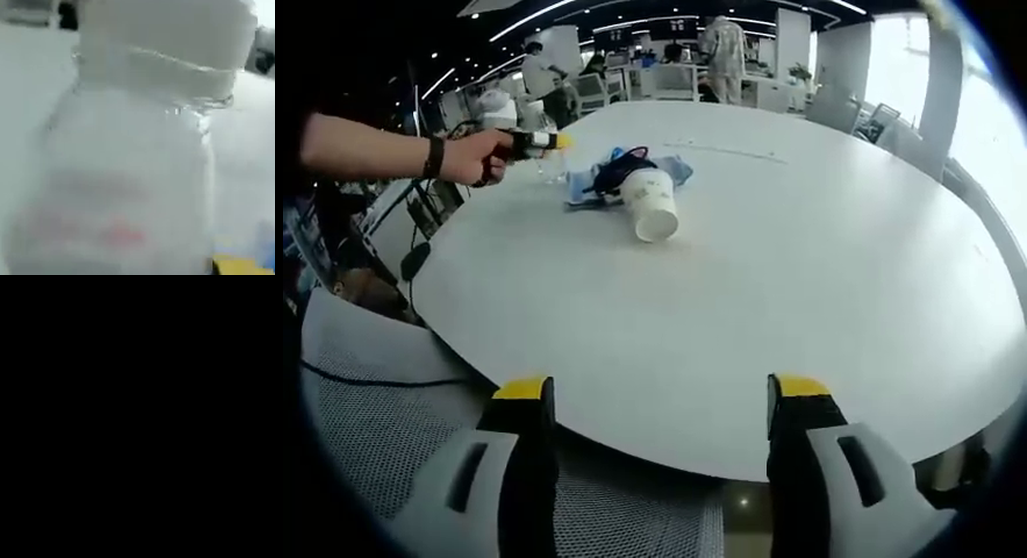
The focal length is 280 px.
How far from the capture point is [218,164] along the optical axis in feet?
1.16

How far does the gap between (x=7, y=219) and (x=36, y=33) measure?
24.65 inches

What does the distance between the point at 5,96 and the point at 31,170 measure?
0.16 metres

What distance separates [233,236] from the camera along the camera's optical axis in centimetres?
24.8

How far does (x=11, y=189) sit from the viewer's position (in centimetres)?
21.7

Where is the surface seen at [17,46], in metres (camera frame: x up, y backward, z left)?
(0.206, -0.558, 0.255)

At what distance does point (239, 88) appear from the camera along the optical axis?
2.389 ft

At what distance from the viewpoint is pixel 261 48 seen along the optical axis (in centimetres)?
234.2

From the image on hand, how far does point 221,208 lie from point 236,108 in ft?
1.11

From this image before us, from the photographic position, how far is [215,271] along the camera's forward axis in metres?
0.09

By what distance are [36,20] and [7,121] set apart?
193.9 cm

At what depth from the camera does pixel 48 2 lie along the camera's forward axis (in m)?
1.89

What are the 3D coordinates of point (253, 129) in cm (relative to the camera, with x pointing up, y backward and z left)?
(1.6, -49.4, -21.7)

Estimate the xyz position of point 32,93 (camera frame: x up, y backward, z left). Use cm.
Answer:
(6.3, -37.6, 14.7)

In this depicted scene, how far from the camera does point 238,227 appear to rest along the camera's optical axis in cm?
25.8

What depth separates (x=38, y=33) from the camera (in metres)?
0.69
